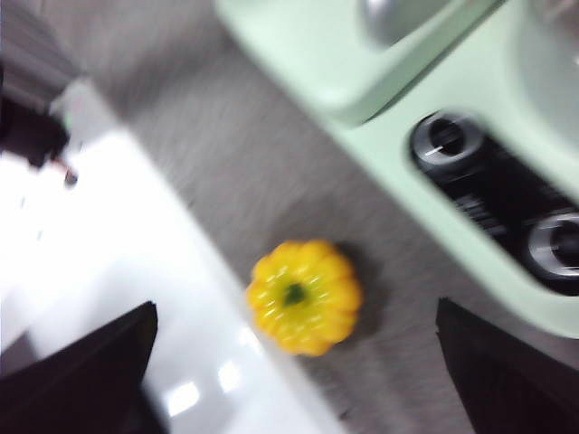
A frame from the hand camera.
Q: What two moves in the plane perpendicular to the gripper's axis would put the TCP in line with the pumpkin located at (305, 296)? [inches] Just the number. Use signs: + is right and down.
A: 0.2, 3.1
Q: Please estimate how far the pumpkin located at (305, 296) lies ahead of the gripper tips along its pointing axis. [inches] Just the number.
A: 5.3
